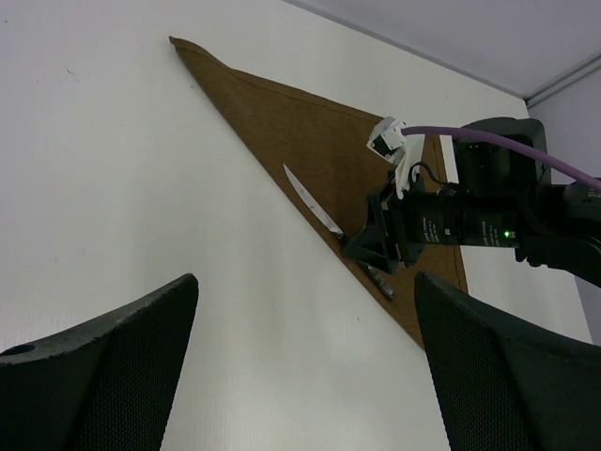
> Project the fingertip-to-knife located at 308,197 vector onto the approach axis: how long is it? Give it in millimetres.
256 mm.
> How far do the fingertips need to slide left or right to match up with the knife located at 308,197? Give it in millimetres.
Right: 6 mm.
